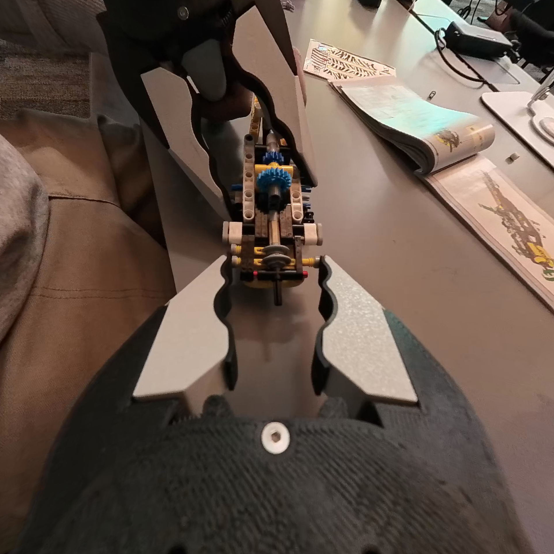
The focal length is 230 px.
Measured in 3D, the distance from the spot at pixel column 394, row 230 to the spot at pixel column 61, row 404 is 29.8 cm.
Of the pair the spot at pixel column 26, row 400 and the spot at pixel column 461, row 380, the one farther out is the spot at pixel column 461, row 380.
From the camera's viewpoint, the closer of the spot at pixel column 61, row 404 and the spot at pixel column 76, row 277 is the spot at pixel column 61, row 404.
Straight-line distance, the spot at pixel column 53, row 234 to the spot at pixel column 292, row 248: 18.8 cm.
Relative to the camera, the spot at pixel column 394, row 230 sits at a depth of 22.7 cm.
The distance from the camera to the spot at pixel column 292, row 248 is 15.5 cm.
In camera coordinates, the spot at pixel column 53, row 234 has a depth of 18.3 cm.
